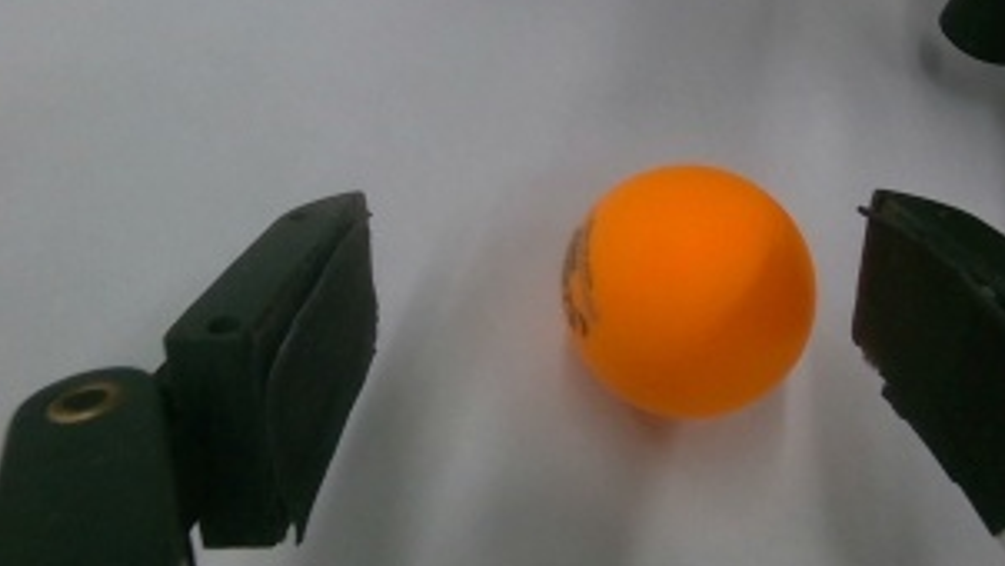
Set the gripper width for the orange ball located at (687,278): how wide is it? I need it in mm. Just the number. 37
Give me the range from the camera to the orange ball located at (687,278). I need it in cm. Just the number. 10.2
